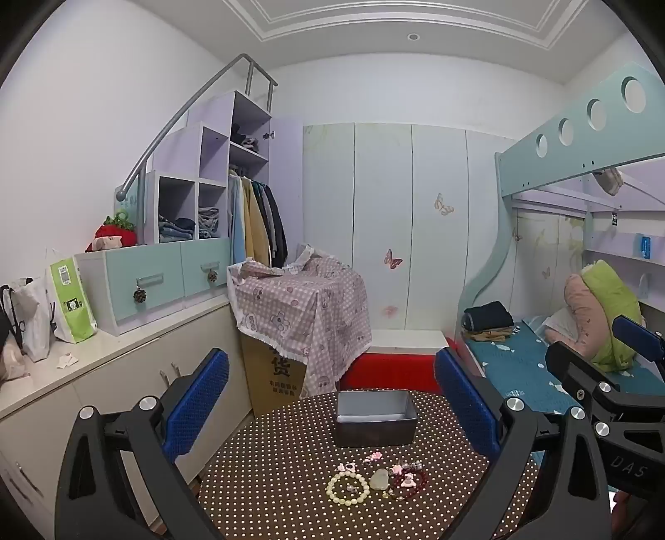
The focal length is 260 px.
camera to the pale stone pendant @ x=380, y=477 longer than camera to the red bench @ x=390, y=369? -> no
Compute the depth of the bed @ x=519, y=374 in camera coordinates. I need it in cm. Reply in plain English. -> Looks like 97.2 centimeters.
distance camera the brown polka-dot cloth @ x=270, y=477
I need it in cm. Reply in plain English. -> 31.6 centimeters.
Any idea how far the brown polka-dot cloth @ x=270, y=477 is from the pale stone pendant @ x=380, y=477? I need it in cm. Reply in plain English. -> That's roughly 17.7 centimeters.
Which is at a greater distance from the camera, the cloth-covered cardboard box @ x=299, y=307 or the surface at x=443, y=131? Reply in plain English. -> I'd go with the surface at x=443, y=131.
